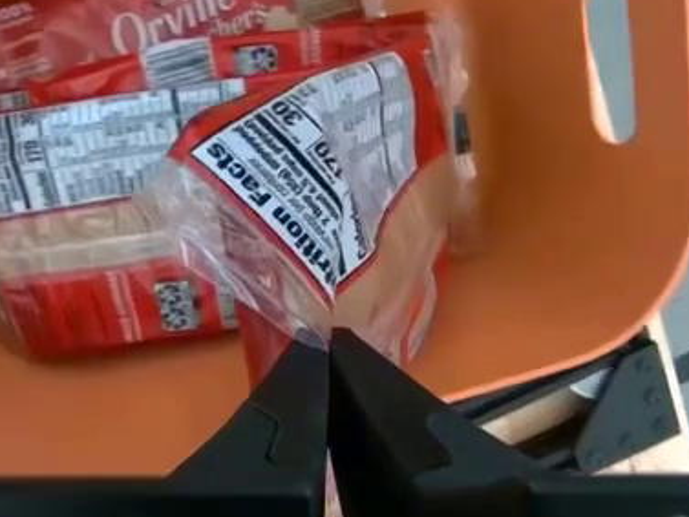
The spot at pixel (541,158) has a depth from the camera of 26.9 cm.
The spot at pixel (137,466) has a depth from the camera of 19.6 cm.
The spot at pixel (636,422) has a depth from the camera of 36.8 cm.
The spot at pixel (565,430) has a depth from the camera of 37.2 cm.
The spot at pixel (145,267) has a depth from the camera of 24.1 cm.
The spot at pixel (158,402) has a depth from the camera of 23.0 cm.
